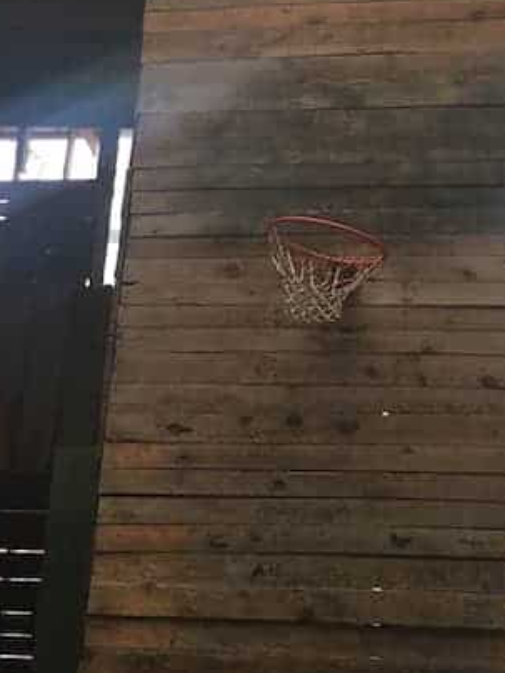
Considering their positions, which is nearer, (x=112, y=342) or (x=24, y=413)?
(x=112, y=342)

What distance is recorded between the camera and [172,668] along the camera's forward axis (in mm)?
6351

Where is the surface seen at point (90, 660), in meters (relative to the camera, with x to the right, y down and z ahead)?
(-0.82, 1.66, 6.48)

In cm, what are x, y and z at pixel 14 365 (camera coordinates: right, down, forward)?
(-215, 24, 1112)

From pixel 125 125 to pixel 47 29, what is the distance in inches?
162

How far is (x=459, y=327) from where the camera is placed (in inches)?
252

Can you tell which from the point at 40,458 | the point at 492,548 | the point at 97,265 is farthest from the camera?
the point at 97,265

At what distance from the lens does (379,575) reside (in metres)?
6.19

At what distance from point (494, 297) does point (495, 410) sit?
2.01ft

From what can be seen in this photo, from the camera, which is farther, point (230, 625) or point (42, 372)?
point (42, 372)

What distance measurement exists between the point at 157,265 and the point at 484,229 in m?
1.89

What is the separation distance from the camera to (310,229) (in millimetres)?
6742

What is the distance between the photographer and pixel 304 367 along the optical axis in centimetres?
654

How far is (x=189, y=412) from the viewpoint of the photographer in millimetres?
6662

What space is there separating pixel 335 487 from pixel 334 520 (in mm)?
170

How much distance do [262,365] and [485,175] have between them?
5.38 ft

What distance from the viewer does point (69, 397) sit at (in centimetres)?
1097

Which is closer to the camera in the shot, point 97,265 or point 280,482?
point 280,482

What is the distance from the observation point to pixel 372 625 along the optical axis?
6137 mm

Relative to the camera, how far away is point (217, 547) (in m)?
6.45

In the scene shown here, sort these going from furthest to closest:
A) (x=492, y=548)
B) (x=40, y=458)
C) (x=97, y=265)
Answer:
(x=97, y=265), (x=40, y=458), (x=492, y=548)

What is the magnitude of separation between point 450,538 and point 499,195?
6.18ft

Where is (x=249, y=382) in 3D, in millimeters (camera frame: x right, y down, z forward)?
(-14, 244, 6593)
